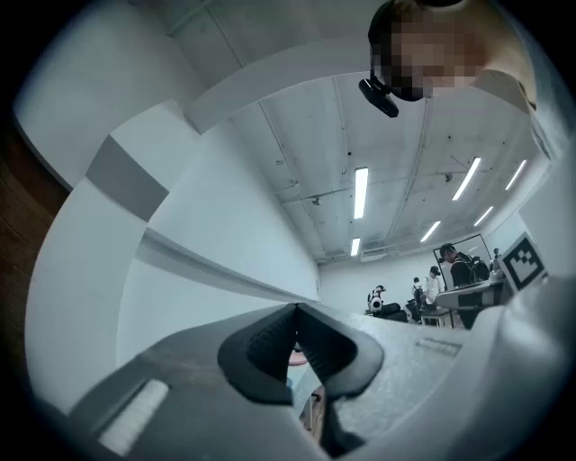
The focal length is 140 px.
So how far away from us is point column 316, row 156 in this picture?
2.036 m
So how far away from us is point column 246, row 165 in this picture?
1.607 m
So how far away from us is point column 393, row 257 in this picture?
4.878 m
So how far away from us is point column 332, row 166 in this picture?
2.175 m
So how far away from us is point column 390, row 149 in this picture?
1.952 m
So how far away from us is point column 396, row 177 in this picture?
2.441 m
